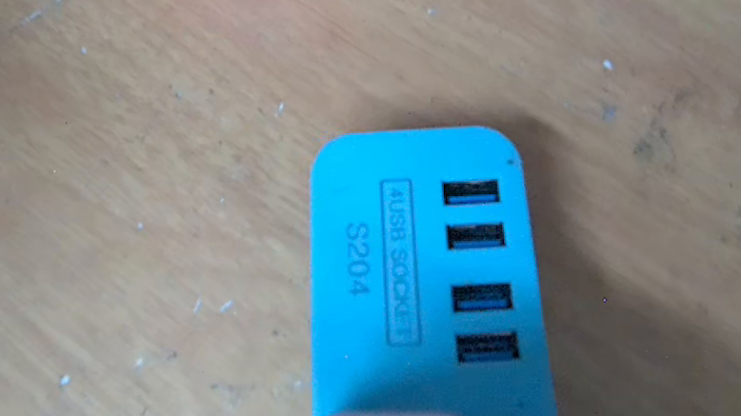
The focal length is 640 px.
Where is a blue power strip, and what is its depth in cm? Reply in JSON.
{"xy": [430, 337], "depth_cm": 12.9}
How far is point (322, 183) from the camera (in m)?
0.14
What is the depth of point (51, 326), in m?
0.16
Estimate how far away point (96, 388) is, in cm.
15.6
